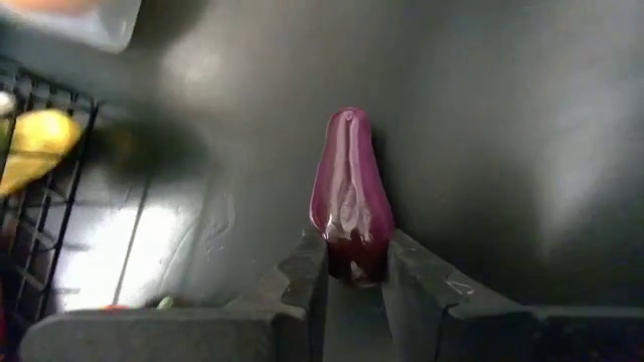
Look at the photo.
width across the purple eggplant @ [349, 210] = 2.4 centimetres
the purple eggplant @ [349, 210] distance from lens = 9.6 centimetres
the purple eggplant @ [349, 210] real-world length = 5.5 centimetres
